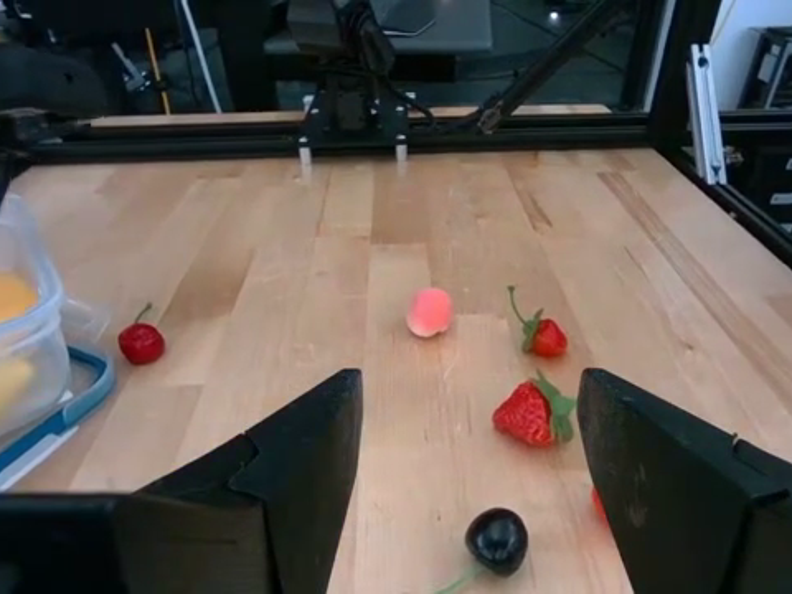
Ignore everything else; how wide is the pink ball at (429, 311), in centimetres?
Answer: 2.7 centimetres
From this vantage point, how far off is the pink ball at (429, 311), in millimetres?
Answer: 339 millimetres
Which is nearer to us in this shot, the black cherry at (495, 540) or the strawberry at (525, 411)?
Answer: the black cherry
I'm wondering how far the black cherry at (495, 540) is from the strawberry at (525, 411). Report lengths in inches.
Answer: 2.9 inches
